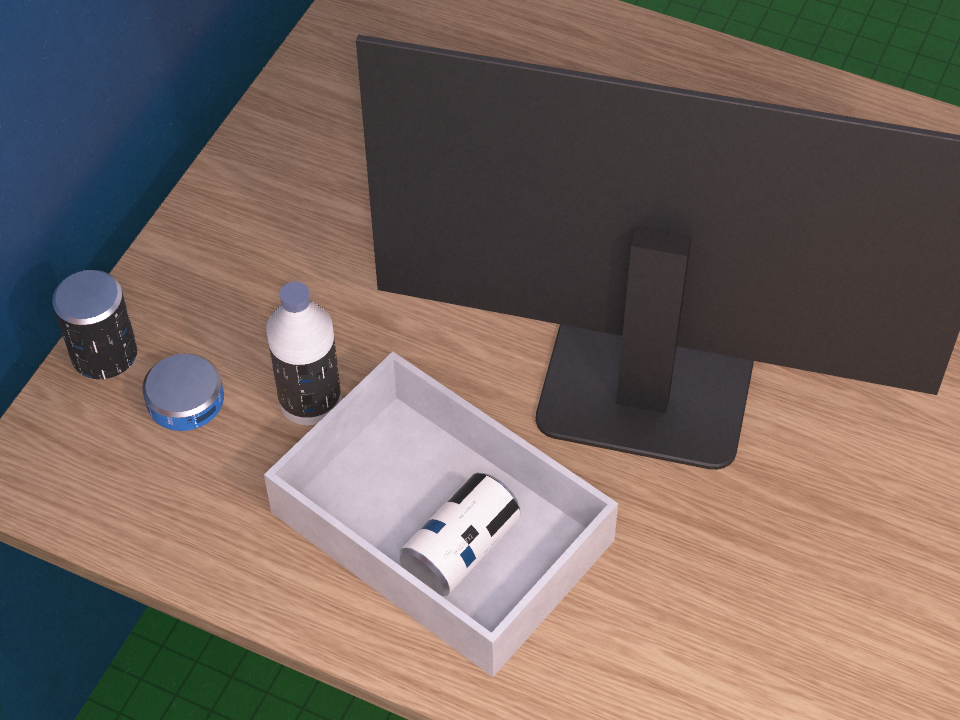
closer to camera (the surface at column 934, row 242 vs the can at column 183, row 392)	the surface at column 934, row 242
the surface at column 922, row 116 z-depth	7.2 ft
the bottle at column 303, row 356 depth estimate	6.0 ft
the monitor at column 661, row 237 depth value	5.7 ft
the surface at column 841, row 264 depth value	5.6 ft
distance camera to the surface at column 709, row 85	7.3 ft
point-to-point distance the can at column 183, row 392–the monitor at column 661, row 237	1.8 ft
